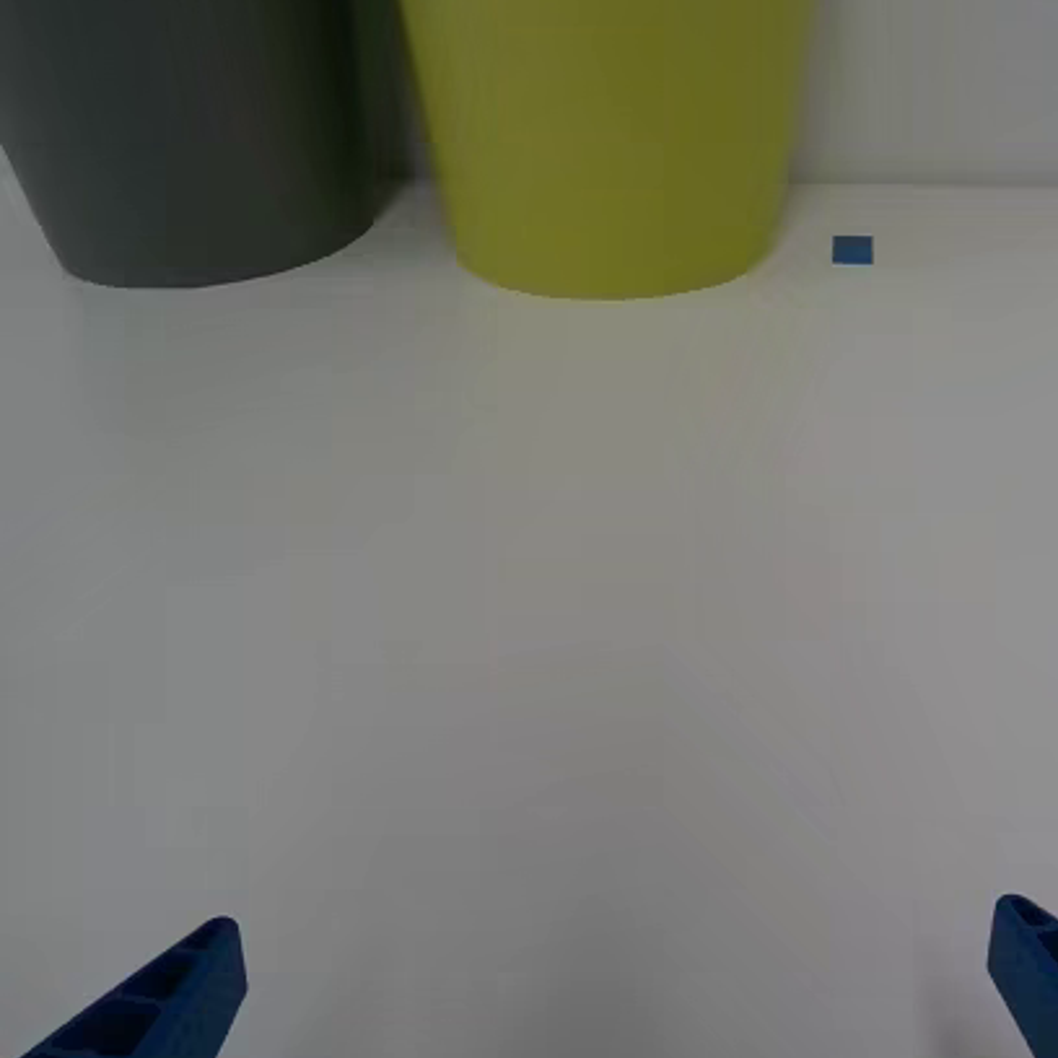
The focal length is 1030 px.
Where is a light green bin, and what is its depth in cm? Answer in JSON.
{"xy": [610, 47], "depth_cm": 37.2}
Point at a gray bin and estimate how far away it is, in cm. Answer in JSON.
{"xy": [182, 47], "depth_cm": 40.4}
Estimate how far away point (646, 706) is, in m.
0.244
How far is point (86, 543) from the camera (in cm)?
30.4
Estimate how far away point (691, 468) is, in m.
0.330
